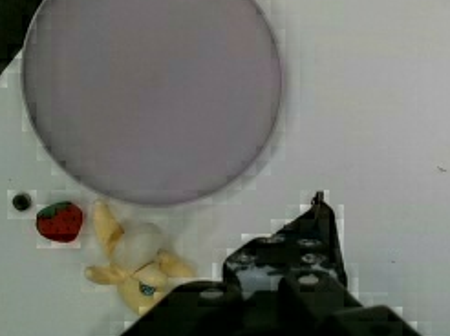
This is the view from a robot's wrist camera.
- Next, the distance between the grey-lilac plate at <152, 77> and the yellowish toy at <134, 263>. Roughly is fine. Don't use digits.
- Sixteen centimetres.
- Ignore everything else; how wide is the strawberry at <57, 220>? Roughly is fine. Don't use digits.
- Four centimetres.
